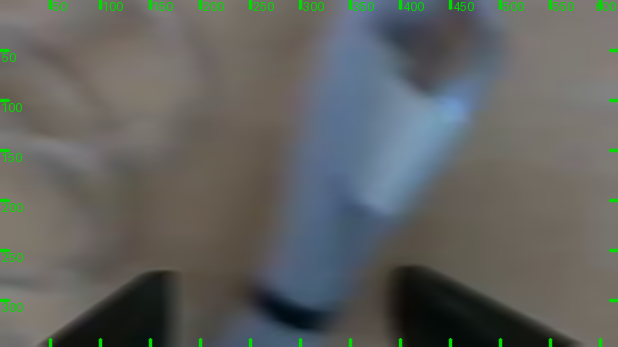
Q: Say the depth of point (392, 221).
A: Its depth is about 0.114 m.
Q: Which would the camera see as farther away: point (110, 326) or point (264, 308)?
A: The farther one is point (264, 308).
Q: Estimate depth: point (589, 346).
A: I'd estimate 0.119 m.
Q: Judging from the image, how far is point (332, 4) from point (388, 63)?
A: roughly 0.016 m
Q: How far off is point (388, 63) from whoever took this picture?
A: I'd estimate 0.102 m.
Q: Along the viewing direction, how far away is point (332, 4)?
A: Roughly 0.109 m from the viewpoint.
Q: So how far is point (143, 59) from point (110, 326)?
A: About 0.050 m, straight-line.
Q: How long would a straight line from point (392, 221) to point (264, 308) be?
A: Roughly 0.028 m in a straight line.
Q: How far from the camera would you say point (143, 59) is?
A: About 0.109 m from the camera.
